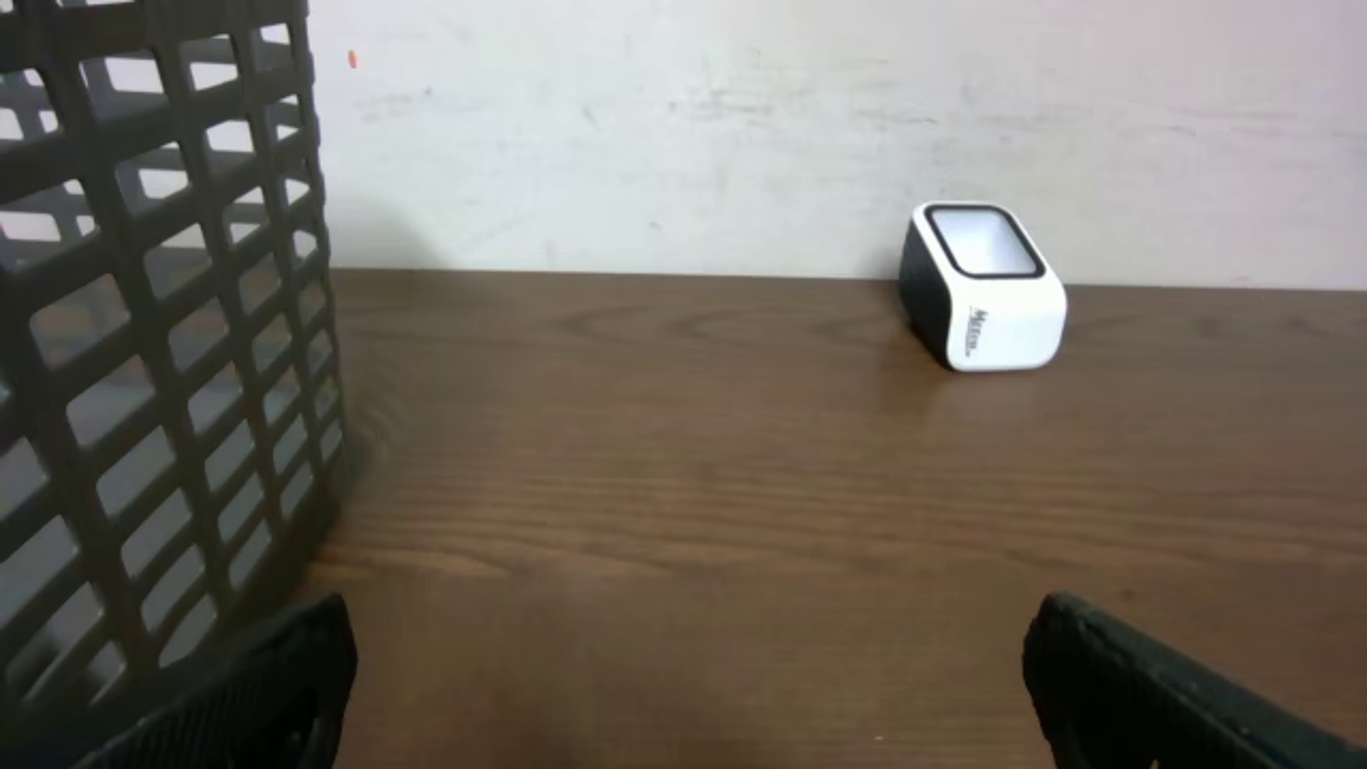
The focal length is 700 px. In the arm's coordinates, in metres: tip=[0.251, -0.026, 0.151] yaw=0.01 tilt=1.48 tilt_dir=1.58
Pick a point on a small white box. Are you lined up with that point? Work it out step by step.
Small white box: at (985, 300)
Where the gripper would land, going straight down: below the image
Error right in the image ≈ 0.203 m
Error up in the image ≈ 0.362 m
Image right, in the arm's axes = (cos(yaw), sin(yaw)) = (cos(0.01), sin(0.01)) = (1.000, 0.010)
Image up, in the arm's axes = (-sin(yaw), cos(yaw)) = (-0.010, 1.000)
Move = error right * image right + error up * image up = 0.203 * (1.000, 0.010) + 0.362 * (-0.010, 1.000) = (0.199, 0.364) m
Target = tip + move = (0.251, -0.026) + (0.199, 0.364) = (0.450, 0.338) m
Length of the move = sqrt(0.199^2 + 0.364^2) = 0.415 m
Lined up (within 0.02 m)? 0.415 >= 0.02, so no
